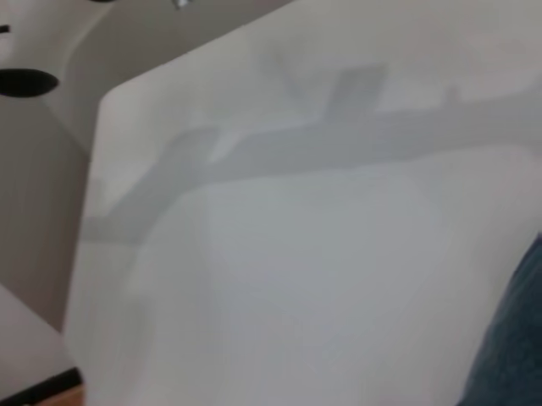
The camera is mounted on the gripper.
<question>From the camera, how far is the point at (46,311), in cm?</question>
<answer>121.6 centimetres.</answer>
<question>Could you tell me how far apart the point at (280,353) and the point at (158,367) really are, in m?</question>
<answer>0.079 metres.</answer>
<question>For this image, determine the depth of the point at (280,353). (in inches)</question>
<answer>11.0 inches.</answer>
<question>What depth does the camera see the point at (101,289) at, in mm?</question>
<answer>382 millimetres.</answer>
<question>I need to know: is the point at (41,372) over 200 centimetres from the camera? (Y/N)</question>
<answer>N.</answer>
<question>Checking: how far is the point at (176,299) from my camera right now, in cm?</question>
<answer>34.3 centimetres.</answer>
